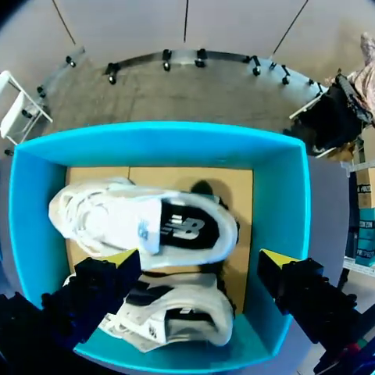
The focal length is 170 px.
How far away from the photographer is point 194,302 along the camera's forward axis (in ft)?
0.553

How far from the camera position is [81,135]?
13.6 centimetres

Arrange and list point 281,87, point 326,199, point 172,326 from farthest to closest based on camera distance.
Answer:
point 281,87 → point 326,199 → point 172,326

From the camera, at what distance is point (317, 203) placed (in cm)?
28.0

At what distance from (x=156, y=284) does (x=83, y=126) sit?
4.543ft

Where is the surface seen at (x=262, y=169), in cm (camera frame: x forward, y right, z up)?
(23.2, 11.5, 2.9)

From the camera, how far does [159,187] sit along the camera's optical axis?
0.869 ft

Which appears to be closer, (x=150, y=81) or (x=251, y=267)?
(x=251, y=267)

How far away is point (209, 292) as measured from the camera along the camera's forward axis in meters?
0.194

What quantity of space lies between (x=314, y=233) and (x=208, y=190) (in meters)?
0.262

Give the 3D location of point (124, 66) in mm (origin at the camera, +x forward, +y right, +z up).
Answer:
(1171, -625, 1156)

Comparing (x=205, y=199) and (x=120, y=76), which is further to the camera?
(x=120, y=76)

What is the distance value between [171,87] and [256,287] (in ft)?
4.484

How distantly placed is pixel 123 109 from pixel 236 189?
1209 mm

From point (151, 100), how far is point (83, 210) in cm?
119.5

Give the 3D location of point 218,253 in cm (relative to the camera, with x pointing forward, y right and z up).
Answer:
(14.7, 3.0, -6.3)

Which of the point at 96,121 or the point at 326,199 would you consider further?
the point at 96,121

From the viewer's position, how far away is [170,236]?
21.5 centimetres

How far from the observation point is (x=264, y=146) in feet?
0.518

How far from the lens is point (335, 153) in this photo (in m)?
0.984

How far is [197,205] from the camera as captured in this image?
0.582ft

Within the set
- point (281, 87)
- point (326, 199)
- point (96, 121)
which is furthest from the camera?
point (281, 87)

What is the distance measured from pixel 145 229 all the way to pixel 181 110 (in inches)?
45.07
